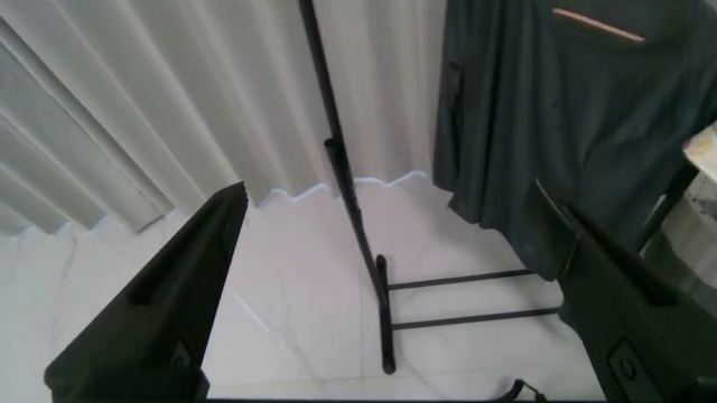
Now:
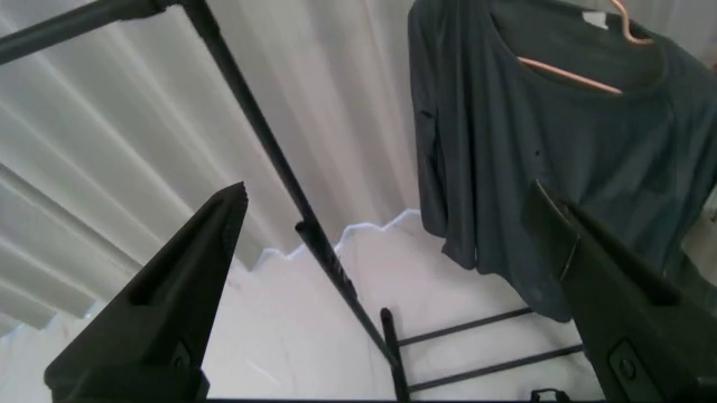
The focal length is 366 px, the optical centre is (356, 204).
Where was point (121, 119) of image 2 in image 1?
[160, 32]
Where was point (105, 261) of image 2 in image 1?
[121, 175]
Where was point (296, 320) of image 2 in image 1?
[296, 256]
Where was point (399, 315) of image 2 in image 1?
[393, 263]
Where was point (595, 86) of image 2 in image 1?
[621, 34]
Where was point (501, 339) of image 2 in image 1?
[485, 295]
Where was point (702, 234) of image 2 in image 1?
[687, 211]
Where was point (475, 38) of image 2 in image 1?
out of view
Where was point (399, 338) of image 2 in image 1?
[390, 283]
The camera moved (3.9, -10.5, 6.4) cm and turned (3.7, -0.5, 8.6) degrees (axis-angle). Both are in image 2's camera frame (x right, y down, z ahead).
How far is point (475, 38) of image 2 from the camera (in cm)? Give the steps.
Same point in image 1: out of view, so can't triangulate
Depth by eye ≈ 45.8 cm
